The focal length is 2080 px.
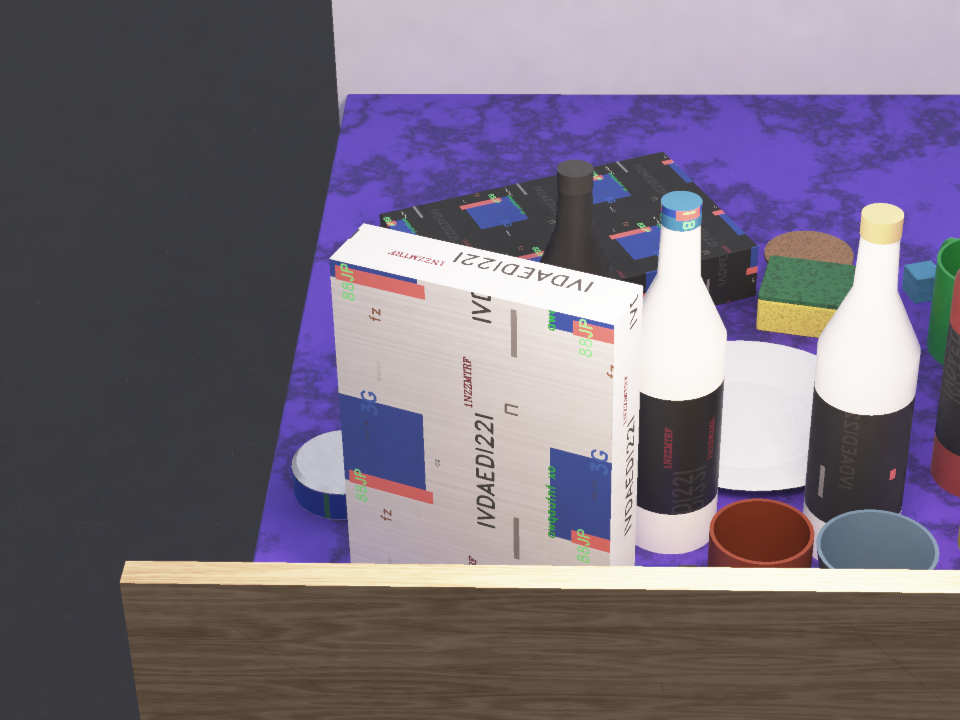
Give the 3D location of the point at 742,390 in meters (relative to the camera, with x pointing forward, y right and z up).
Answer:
(1.828, 0.230, -0.027)

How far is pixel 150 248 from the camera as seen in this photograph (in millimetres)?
3348

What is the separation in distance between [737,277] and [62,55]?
7.539 feet

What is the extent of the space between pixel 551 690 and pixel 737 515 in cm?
36.7

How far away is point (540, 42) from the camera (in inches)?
89.47

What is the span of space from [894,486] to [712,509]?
0.477 feet

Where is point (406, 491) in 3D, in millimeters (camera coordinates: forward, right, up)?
(1537, -54, -97)

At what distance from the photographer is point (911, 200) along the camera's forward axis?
2101 mm

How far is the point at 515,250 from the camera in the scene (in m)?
1.930

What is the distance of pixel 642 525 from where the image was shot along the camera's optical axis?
1.646 m

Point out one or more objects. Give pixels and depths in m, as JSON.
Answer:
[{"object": "bottle", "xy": [679, 390], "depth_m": 1.562}, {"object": "mug", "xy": [942, 297], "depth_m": 1.832}]

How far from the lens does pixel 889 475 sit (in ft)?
5.200

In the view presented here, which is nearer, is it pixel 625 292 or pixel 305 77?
pixel 625 292

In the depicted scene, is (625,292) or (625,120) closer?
(625,292)

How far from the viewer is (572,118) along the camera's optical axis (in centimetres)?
226.0

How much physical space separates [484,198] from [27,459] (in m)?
1.122

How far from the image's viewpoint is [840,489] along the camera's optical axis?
1.592 metres

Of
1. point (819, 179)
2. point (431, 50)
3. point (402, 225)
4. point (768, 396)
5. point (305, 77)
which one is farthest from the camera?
point (305, 77)
